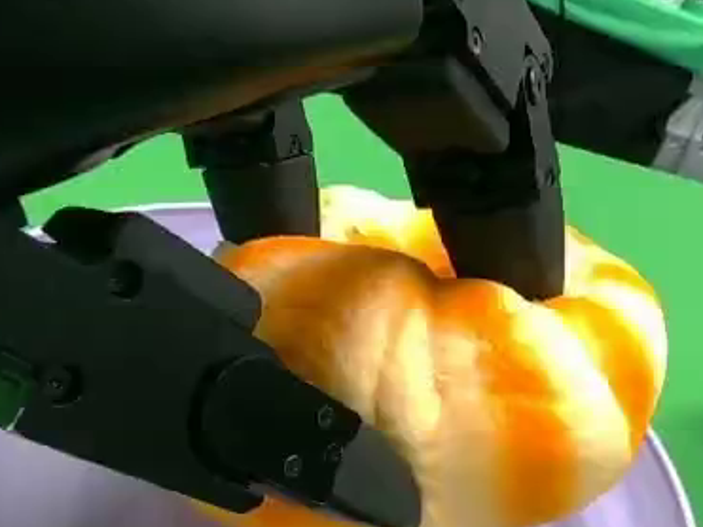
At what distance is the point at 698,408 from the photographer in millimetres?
276

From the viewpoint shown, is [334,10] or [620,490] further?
[620,490]

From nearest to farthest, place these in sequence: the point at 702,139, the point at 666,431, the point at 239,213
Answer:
1. the point at 239,213
2. the point at 666,431
3. the point at 702,139

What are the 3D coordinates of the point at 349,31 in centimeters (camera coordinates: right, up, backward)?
(0.0, 2.4, -7.8)

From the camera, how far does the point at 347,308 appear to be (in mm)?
127

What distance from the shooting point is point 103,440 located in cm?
8.6

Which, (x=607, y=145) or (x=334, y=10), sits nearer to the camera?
(x=334, y=10)

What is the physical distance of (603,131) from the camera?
0.889 meters

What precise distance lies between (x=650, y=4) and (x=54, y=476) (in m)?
0.819

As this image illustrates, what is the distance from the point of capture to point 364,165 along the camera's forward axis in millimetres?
400

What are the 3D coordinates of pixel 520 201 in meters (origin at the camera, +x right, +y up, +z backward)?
(0.030, 0.011, -0.131)

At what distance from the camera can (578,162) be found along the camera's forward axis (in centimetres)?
50.0

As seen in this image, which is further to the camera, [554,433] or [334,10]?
[554,433]

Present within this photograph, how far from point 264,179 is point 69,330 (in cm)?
7.4

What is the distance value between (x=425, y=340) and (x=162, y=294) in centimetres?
5.2

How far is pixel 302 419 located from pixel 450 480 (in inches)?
1.43

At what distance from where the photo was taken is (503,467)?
124mm

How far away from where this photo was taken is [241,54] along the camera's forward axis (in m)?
0.070

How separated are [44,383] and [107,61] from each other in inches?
1.45

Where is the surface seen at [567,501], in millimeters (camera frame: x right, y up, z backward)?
(38, -42, -128)

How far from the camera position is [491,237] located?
136mm

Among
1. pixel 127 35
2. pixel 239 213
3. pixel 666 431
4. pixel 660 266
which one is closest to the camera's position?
pixel 127 35

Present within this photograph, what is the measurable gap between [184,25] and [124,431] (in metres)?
0.046
